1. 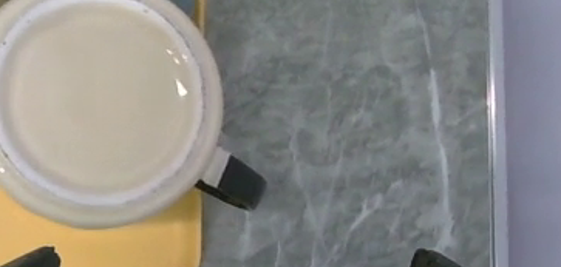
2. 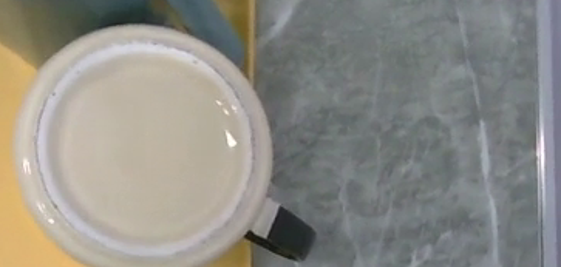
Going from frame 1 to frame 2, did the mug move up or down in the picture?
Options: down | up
down
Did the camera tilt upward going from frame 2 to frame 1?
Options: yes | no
no
